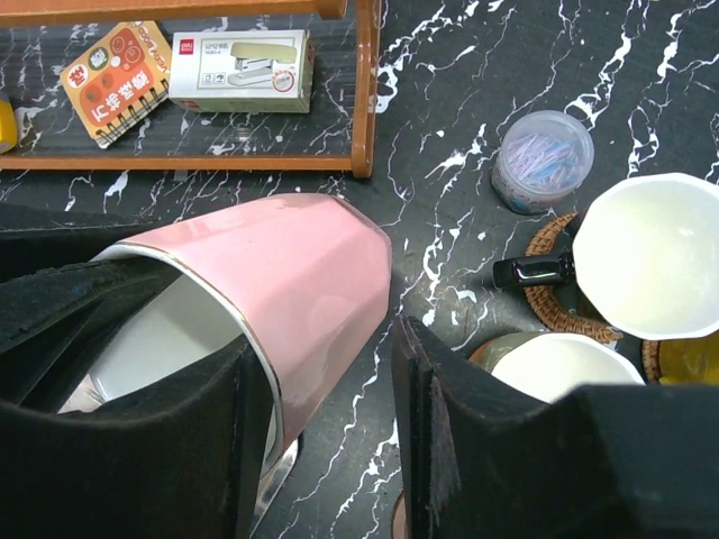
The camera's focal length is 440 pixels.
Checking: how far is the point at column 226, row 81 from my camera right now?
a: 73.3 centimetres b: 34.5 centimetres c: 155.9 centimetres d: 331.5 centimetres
b

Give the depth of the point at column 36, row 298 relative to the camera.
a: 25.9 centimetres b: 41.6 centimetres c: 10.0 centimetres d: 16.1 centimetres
c

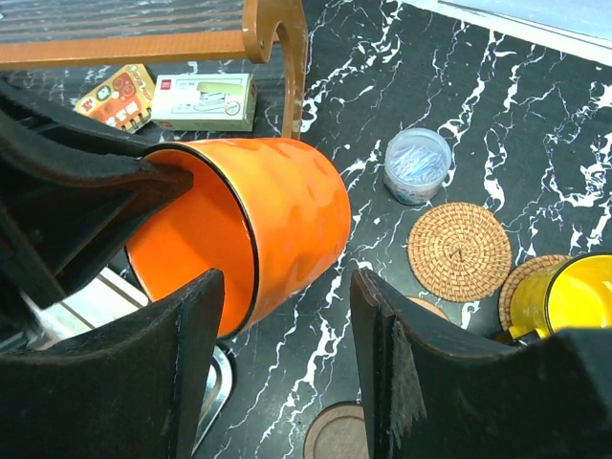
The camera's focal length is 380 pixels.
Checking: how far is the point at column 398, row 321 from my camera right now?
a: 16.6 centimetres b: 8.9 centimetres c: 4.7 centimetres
b

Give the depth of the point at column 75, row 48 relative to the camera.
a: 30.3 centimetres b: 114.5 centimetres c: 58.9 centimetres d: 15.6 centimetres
a

